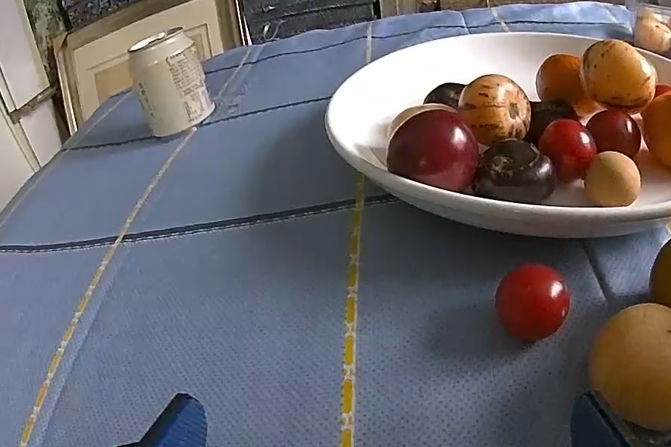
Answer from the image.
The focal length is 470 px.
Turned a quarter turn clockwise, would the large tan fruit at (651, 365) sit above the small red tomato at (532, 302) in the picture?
no

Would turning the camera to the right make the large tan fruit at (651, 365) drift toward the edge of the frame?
no

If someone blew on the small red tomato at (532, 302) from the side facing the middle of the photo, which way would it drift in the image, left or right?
right

